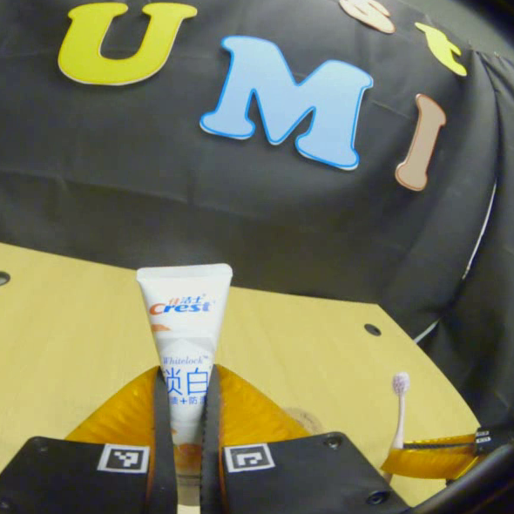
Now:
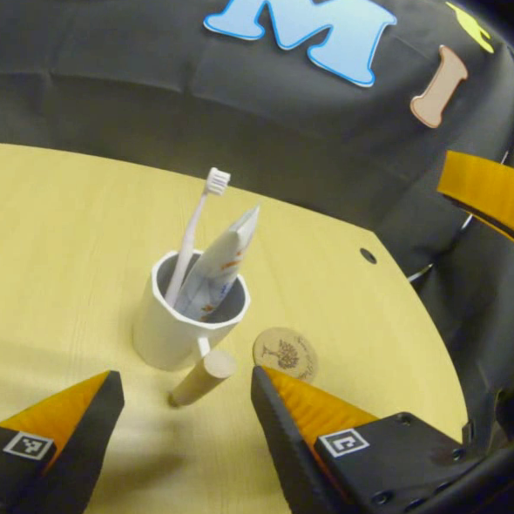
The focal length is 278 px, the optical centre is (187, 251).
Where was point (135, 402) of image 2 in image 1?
hidden
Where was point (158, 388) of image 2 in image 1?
hidden
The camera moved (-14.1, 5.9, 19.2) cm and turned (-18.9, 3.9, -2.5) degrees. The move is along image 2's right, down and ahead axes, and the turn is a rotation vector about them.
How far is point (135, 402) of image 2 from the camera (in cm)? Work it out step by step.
Match in image 1: hidden, so can't triangulate
Estimated depth ≈ 21.6 cm
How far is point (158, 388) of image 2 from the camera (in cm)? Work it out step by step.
Match in image 1: hidden, so can't triangulate
Estimated depth ≈ 23.5 cm
